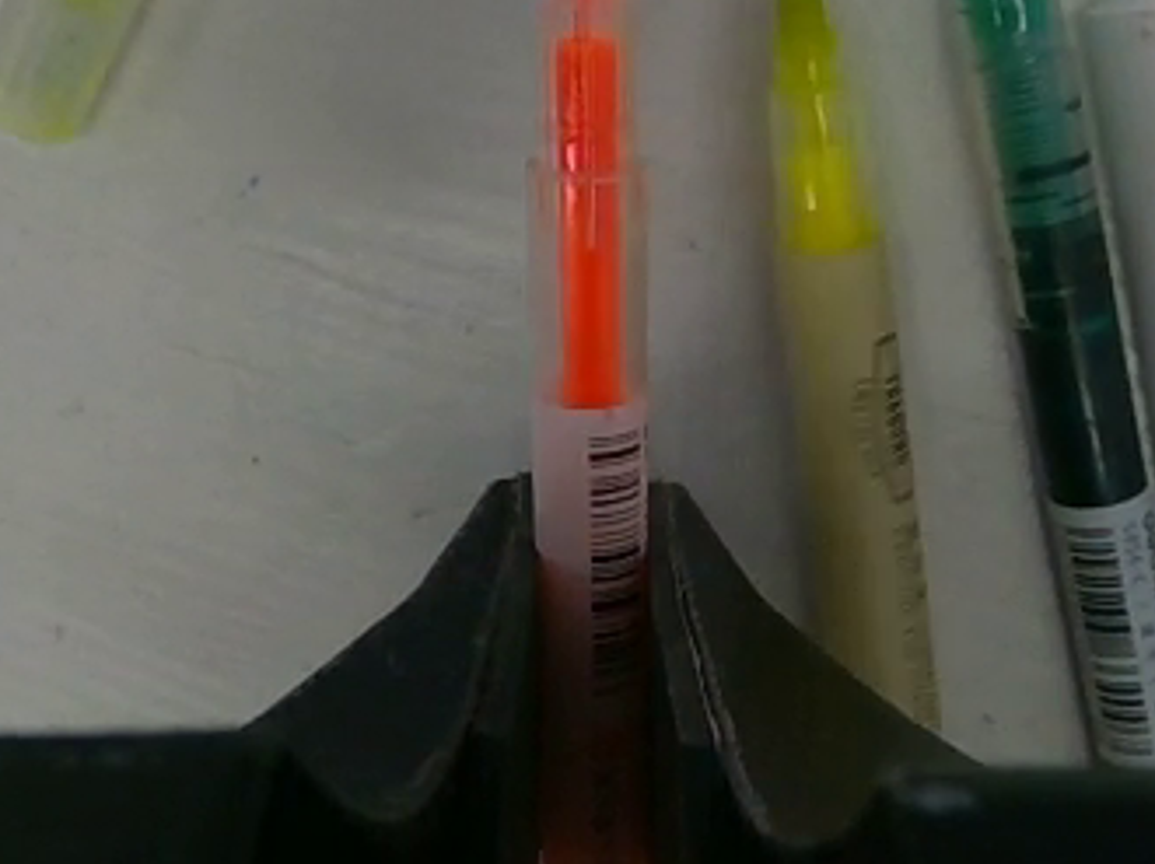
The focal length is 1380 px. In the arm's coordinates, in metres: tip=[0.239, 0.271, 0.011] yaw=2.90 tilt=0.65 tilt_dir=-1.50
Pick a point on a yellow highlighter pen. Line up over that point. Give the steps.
Yellow highlighter pen: at (838, 313)
Where the gripper would land: (595, 458)
Offset right in the picture ≈ 0.025 m
Offset up in the picture ≈ 0.020 m
Picture right, in the arm's axes = (cos(yaw), sin(yaw)) = (cos(2.90), sin(2.90)) = (-0.971, 0.239)
Picture up, in the arm's axes = (-sin(yaw), cos(yaw)) = (-0.239, -0.971)
Move = offset right × picture right + offset up × picture up = 0.025 × (-0.971, 0.239) + 0.020 × (-0.239, -0.971) = (-0.029, -0.013) m
Target = tip + move = (0.239, 0.271) + (-0.029, -0.013) = (0.210, 0.258) m
Distance to move = √((-0.029)² + (-0.013)²) = 0.032 m
Already lined up (within 0.02 m)? 0.032 ≥ 0.02, so no
